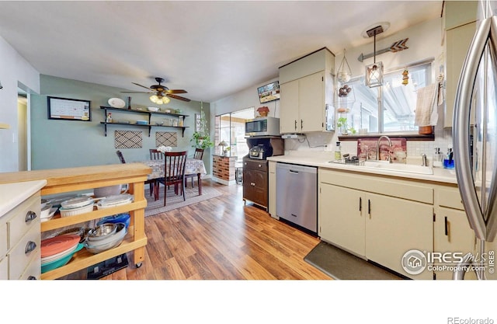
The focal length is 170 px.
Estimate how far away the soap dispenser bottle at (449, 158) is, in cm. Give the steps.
Edges: (449, 147), (449, 169)
Real size: about 20.4 cm
Size in pixels = 169 - 147 = 22 px
Distance from the camera = focal length * real size / size in pixels = 170 * 20.4 / 22 = 157.6 cm
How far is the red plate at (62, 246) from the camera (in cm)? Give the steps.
Edges: (40, 249), (80, 238)
Real size: about 30.7 cm
Size in pixels = sqrt((80 - 40)^2 + (249 - 238)^2) = 41 px
Distance from the camera = focal length * real size / size in pixels = 170 * 30.7 / 41 = 127.3 cm
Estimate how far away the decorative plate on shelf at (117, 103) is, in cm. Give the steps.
Edges: (107, 101), (125, 104)
Real size: about 42.1 cm
Size in pixels = sqrt((125 - 107)^2 + (104 - 101)^2) = 18 px
Distance from the camera = focal length * real size / size in pixels = 170 * 42.1 / 18 = 397.6 cm
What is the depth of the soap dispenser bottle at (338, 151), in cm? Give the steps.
Edges: (337, 141), (338, 160)
Real size: about 27.6 cm
Size in pixels = sqrt((338 - 337)^2 + (160 - 141)^2) = 19 px
Distance from the camera = focal length * real size / size in pixels = 170 * 27.6 / 19 = 246.9 cm
